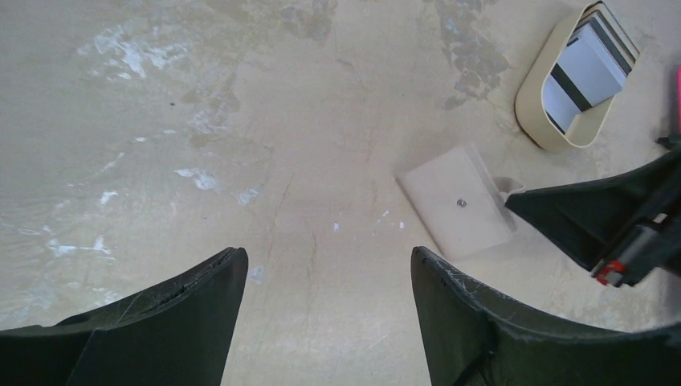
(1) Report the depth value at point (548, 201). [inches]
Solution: 10.6 in
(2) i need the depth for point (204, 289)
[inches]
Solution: 4.0 in
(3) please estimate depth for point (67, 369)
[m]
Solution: 0.052 m
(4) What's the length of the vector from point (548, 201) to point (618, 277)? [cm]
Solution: 7.0 cm
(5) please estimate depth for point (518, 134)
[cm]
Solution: 42.0 cm
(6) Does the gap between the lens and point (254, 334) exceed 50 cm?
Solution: Nope
